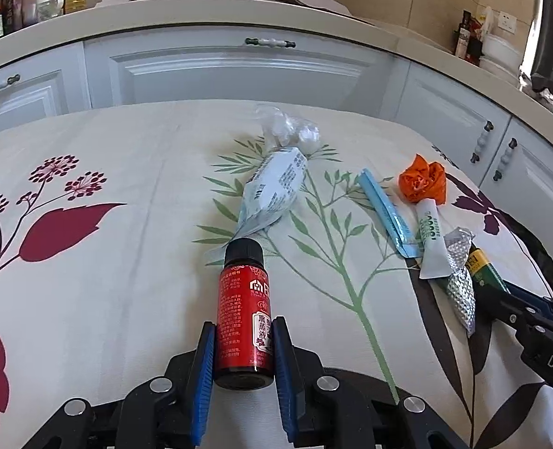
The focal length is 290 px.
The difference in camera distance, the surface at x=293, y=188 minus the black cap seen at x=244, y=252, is six centimetres.
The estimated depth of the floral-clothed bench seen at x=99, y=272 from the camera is fourteen centimetres.
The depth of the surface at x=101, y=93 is forty-seven centimetres.
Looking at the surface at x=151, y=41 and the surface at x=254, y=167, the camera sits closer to the surface at x=254, y=167.
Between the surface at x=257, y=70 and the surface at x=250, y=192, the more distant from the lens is the surface at x=257, y=70.
